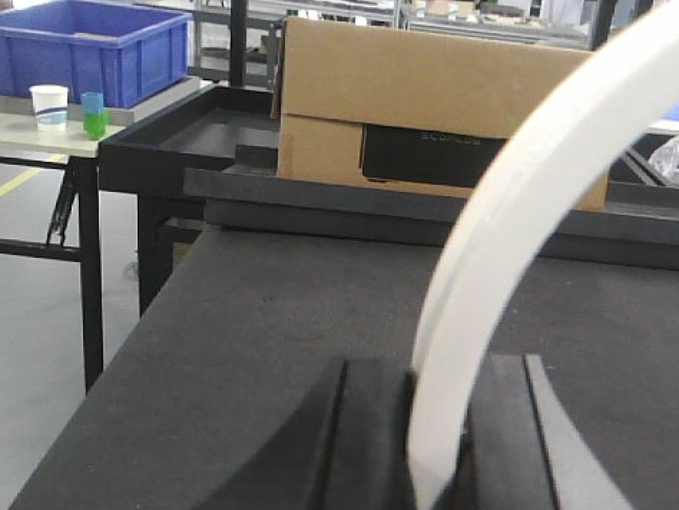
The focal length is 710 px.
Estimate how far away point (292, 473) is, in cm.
7.9
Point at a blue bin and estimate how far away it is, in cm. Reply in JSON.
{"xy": [123, 53], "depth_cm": 145.5}
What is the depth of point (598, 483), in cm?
8.0
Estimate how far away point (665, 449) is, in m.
0.633
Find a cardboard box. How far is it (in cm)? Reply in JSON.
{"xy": [387, 108], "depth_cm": 93.5}
